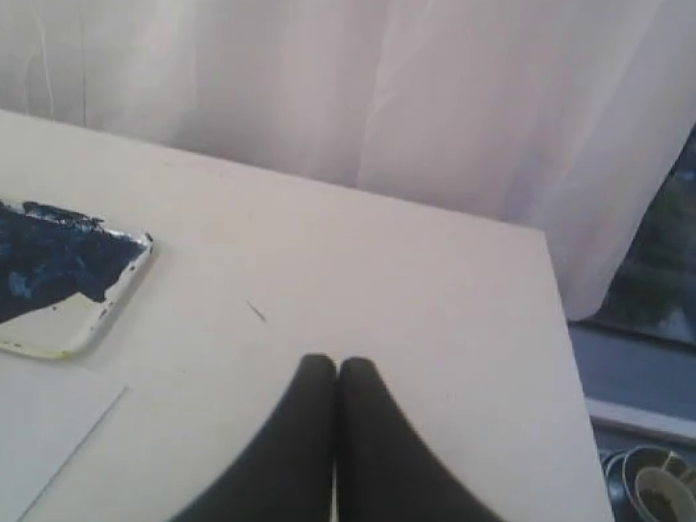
- Find the distance between pixel <189, 377> and the camera. (in inches)
- 23.9 in
- Depth ordering question: the tray located at <104, 314> in front of pixel <73, 446> relative to the camera?
- No
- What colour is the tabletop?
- White
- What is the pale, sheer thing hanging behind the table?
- A curtain
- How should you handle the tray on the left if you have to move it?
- Grip it by a clean part of its rim and keep it level, so you don't smear any of the dark stuff that may still be wet.
